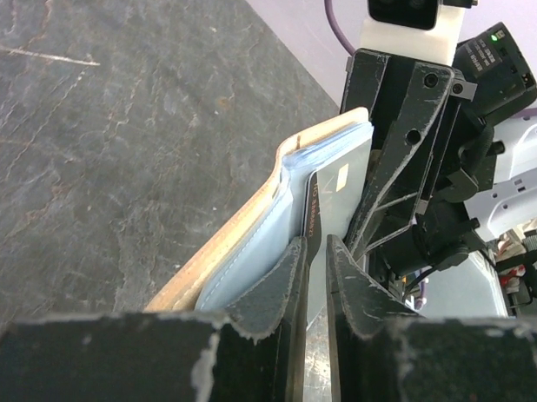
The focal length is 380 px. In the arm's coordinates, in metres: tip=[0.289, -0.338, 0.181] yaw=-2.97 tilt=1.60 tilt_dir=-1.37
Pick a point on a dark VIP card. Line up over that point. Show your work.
Dark VIP card: pixel (311, 221)
Going straight down, the gripper lands at: (125, 349)
Gap right in the picture ≈ -0.009 m (measured in the arm's xy plane; from this camera angle, the point appears right of the landing spot)
Gap up in the picture ≈ 0.002 m
Picture right, in the arm's axes = (cos(yaw), sin(yaw)) = (cos(-2.97), sin(-2.97)) = (-0.985, -0.171)
Picture up, in the arm's axes = (-sin(yaw), cos(yaw)) = (0.171, -0.985)
Move = gap right · picture right + gap up · picture up = -0.009 · (-0.985, -0.171) + 0.002 · (0.171, -0.985) = (0.009, 0.000) m
New position = tip + move = (0.289, -0.338) + (0.009, 0.000) = (0.298, -0.338) m
Length of the move = √(0.009² + 0.000²) = 0.009 m
Lined up before moving (within 0.02 m)? 0.009 < 0.02, so yes
